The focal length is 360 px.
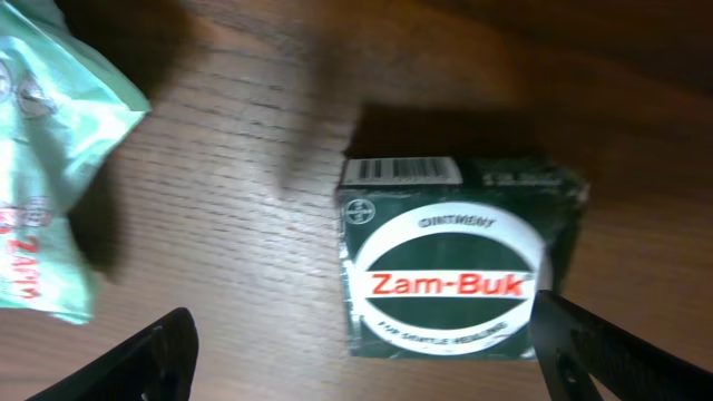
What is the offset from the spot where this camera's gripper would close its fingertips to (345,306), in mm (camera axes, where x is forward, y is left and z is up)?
(15, 2, 2)

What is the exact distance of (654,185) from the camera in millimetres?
108

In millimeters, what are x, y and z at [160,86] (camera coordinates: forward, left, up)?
(110, 59, 34)

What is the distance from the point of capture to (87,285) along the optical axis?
129 millimetres

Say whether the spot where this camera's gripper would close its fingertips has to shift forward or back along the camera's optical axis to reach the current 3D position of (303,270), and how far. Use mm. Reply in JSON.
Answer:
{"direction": "forward", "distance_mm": 43}

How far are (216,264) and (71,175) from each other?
0.185 ft

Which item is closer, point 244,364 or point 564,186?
point 564,186

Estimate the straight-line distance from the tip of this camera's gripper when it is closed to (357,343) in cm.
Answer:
2.4

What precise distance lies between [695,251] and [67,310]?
0.22m

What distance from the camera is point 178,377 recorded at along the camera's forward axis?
8.3cm

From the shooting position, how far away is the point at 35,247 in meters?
0.11

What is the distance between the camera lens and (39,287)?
11.8 centimetres

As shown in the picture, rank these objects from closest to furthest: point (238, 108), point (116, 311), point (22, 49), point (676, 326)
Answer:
point (22, 49)
point (238, 108)
point (676, 326)
point (116, 311)

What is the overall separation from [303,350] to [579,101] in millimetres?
140

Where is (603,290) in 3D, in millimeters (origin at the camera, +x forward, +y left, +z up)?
(128, -89, -33)

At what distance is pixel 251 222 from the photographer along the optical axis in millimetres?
130

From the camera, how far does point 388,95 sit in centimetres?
10.4

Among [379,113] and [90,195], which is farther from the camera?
[90,195]

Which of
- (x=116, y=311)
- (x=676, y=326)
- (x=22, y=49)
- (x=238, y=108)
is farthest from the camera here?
(x=116, y=311)

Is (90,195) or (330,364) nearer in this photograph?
(90,195)

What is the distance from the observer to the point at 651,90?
9.7 cm

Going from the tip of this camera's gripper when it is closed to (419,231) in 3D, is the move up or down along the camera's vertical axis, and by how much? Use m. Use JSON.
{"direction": "up", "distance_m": 0.026}

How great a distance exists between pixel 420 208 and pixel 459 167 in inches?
0.79

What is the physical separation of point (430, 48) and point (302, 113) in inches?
1.61

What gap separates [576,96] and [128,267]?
171mm

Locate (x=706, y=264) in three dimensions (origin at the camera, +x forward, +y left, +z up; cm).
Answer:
(11.9, -11.7, -2.2)

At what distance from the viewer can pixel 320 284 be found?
5.54 inches
